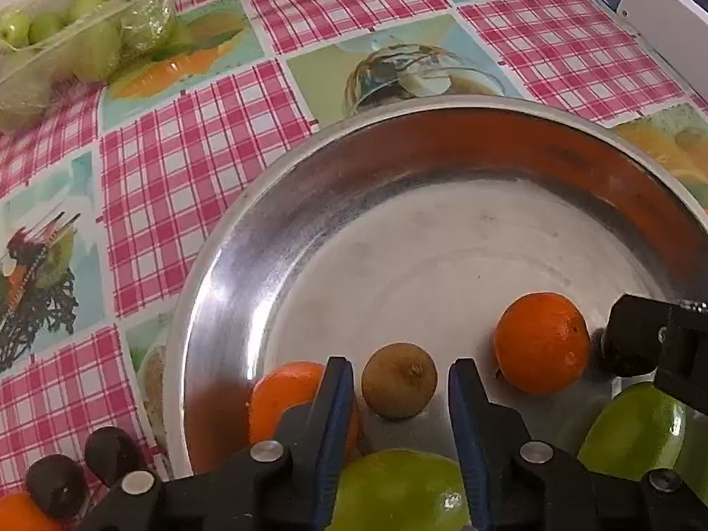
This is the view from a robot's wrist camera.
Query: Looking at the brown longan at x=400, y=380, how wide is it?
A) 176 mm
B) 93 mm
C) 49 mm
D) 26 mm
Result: D
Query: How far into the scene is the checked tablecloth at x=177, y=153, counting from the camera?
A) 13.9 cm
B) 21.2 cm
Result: B
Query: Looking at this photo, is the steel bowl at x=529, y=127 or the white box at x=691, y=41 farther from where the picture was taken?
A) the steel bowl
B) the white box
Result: B
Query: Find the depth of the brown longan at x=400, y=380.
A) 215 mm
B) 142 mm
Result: B
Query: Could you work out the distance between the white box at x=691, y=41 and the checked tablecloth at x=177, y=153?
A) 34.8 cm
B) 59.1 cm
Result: A
